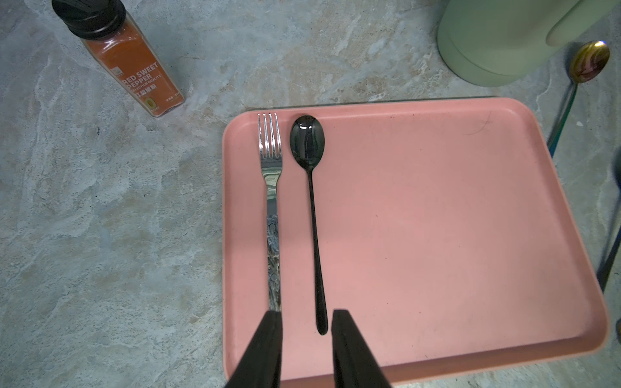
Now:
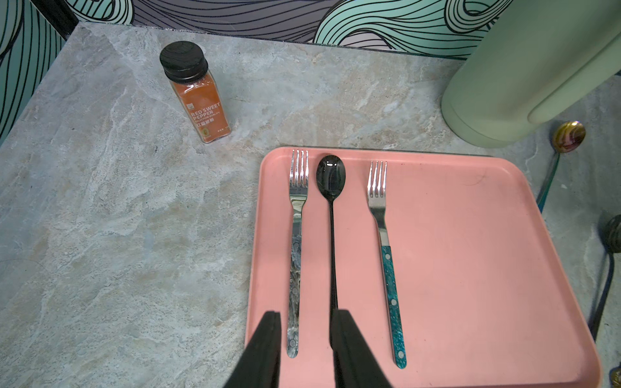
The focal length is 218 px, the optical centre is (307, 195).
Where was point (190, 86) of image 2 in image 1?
[108, 43]
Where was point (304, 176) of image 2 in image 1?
[275, 144]
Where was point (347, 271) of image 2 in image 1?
[332, 248]
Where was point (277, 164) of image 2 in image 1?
[244, 133]
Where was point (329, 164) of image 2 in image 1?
[303, 127]
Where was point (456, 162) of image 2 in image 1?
[455, 108]
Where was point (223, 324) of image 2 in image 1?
[200, 320]
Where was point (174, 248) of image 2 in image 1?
[135, 244]
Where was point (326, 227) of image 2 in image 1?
[306, 201]
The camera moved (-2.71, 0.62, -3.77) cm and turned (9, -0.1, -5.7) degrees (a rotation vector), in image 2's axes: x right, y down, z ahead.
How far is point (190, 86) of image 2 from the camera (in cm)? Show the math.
Same point in image 1: (108, 43)
Lens distortion: small, but non-square pixels can throw off triangulation
Depth by eye ≈ 23.0 cm
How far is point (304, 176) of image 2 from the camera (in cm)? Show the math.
Same point in image 1: (275, 144)
Lens distortion: small
Corrected for the turn = (275, 144) rotated by (-9, 0.1, 5.7) degrees = (280, 176)
Shift in x = 280 - 304 = -24 px
Pixels from centre = 280 - 307 = -27 px
Depth = (focal length * move right - pixels from centre * move ahead) / shift = (218 * (-2.71) - (-27) * (-3.77)) / (-24) = (-590.78 - 101.79) / (-24) = -692.57 / (-24) = 28.9 cm
